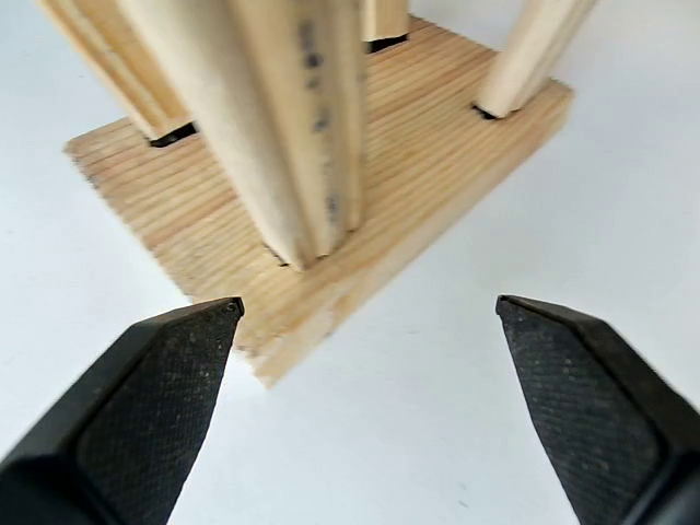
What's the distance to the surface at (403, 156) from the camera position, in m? It's roughly 0.189m from the lens.
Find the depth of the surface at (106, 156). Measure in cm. Approximately 18.5cm.
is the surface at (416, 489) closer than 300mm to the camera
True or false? True
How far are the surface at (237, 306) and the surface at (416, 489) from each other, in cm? Close to 9.7cm.
